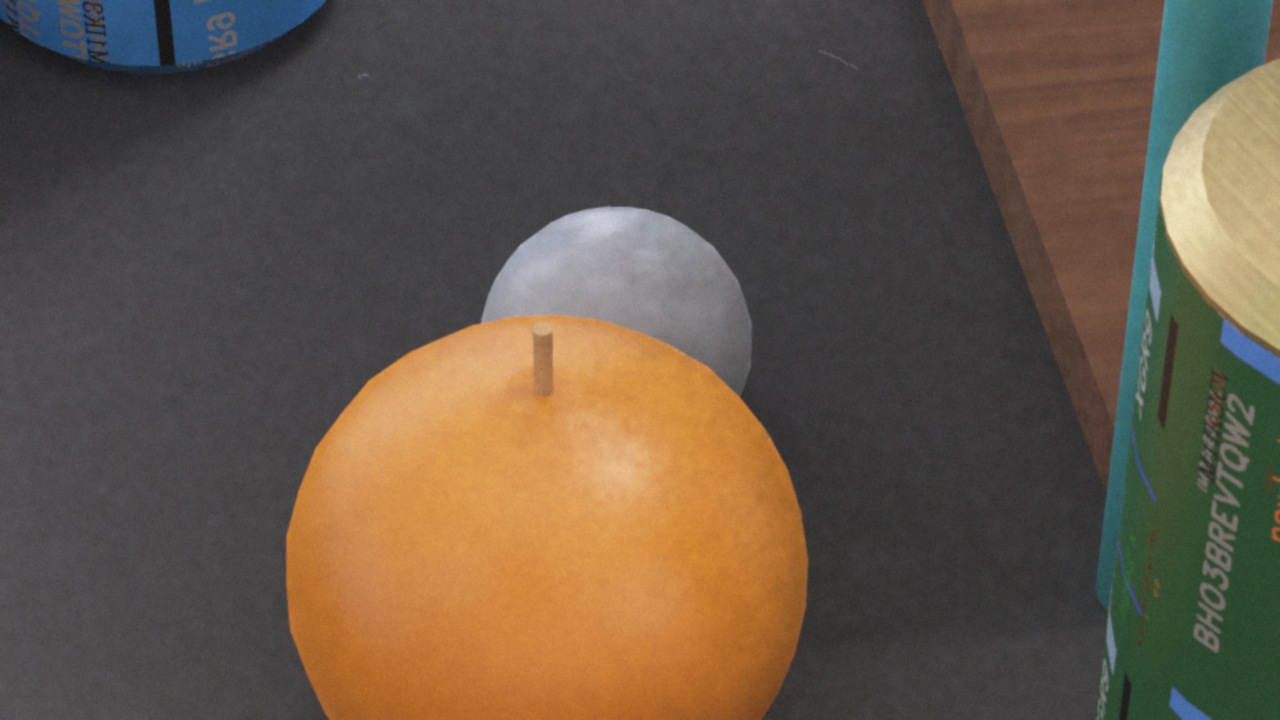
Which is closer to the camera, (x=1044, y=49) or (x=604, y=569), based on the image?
(x=604, y=569)

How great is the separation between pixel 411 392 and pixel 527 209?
0.129m

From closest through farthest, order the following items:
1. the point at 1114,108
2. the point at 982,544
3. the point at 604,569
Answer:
the point at 604,569 < the point at 982,544 < the point at 1114,108

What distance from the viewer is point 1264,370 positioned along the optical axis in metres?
0.387

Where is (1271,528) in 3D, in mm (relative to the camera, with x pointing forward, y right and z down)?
(398, 69, 18)

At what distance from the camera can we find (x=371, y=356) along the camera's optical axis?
0.564 m

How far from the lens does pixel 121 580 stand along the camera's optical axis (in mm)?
526

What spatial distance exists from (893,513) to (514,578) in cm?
10.3

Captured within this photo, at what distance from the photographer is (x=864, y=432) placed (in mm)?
551

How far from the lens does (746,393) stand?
1.829ft

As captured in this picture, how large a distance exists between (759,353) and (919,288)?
0.099ft

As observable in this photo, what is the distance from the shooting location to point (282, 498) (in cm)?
53.9

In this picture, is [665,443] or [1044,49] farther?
[1044,49]

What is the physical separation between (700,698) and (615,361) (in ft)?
0.146

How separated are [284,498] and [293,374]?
0.092 ft

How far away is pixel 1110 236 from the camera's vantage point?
0.566 metres

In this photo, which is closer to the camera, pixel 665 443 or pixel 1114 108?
pixel 665 443

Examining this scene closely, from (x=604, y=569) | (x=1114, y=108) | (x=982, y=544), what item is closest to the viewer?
(x=604, y=569)

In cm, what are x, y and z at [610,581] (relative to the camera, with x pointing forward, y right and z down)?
(45.0, -0.4, 2.7)

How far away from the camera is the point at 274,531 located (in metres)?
0.534

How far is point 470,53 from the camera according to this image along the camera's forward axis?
2.048 feet

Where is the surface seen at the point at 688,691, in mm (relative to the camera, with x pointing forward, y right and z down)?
(457, 6, 41)
